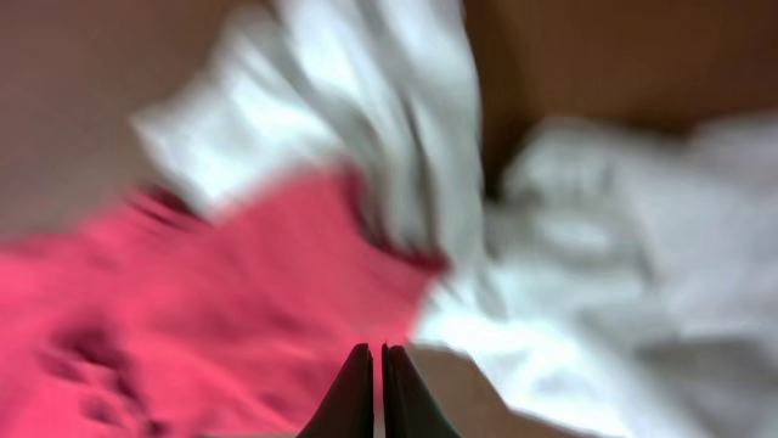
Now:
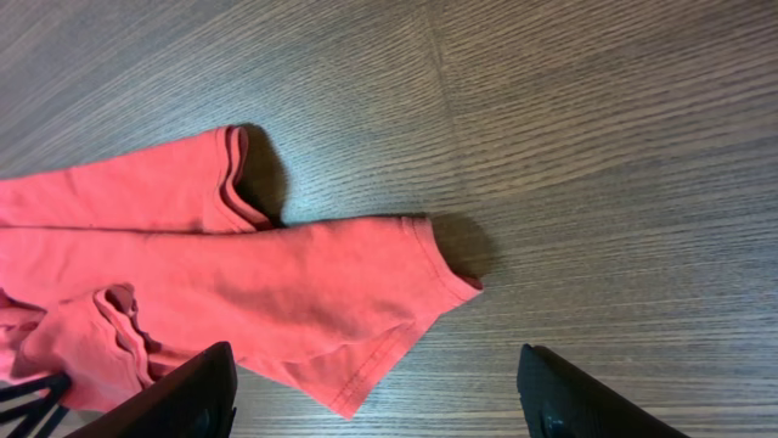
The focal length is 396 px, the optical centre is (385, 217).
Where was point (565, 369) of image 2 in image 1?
on the gripper
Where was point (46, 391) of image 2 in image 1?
out of view
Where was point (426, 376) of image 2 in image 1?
out of view
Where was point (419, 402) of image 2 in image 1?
out of view
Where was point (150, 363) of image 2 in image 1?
out of view
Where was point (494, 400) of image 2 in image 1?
out of view
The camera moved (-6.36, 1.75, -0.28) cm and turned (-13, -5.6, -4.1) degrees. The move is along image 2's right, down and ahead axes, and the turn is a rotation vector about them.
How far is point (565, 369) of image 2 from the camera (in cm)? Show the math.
Match in image 1: it moves with the camera, so can't triangulate
Estimated depth ≈ 7.7 cm
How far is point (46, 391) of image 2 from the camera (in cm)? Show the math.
Match in image 1: out of view, so can't triangulate
Estimated depth ≈ 34.5 cm
